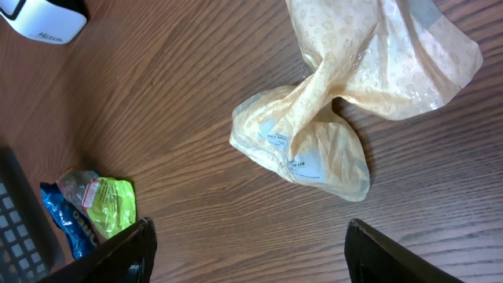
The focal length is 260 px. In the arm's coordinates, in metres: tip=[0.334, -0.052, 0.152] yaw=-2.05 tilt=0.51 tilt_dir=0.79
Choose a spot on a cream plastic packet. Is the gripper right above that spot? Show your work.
Cream plastic packet: pixel (391, 58)
Spot straight below the gripper: (320, 151)
Offset right in the picture ≈ 0.038 m
Offset up in the picture ≈ 0.066 m
Picture right, in the arm's axes = (cos(yaw), sin(yaw)) = (cos(-2.05), sin(-2.05)) = (-0.461, -0.887)
Picture up, in the arm's axes = (-sin(yaw), cos(yaw)) = (0.887, -0.461)
Move = offset right × picture right + offset up × picture up = 0.038 × (-0.461, -0.887) + 0.066 × (0.887, -0.461) = (0.041, -0.064) m
Goal = tip + move = (0.334, -0.052) + (0.041, -0.064) = (0.375, -0.116) m
Length of the move = √(0.041² + (-0.064)²) = 0.076 m
Lined up (within 0.02 m)? 0.076 ≥ 0.02, so no
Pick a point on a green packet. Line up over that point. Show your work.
Green packet: pixel (108, 203)
Spot straight below the gripper: (320, 151)
Offset right in the picture ≈ -0.342 m
Offset up in the picture ≈ -0.155 m
Picture right, in the arm's axes = (cos(yaw), sin(yaw)) = (cos(-2.05), sin(-2.05)) = (-0.461, -0.887)
Picture up, in the arm's axes = (-sin(yaw), cos(yaw)) = (0.887, -0.461)
Move = offset right × picture right + offset up × picture up = -0.342 × (-0.461, -0.887) + (-0.155) × (0.887, -0.461) = (0.020, 0.375) m
Goal = tip + move = (0.334, -0.052) + (0.020, 0.375) = (0.354, 0.323) m
Length of the move = √(0.020² + 0.375²) = 0.376 m
Already lined up (within 0.02 m)? 0.376 ≥ 0.02, so no
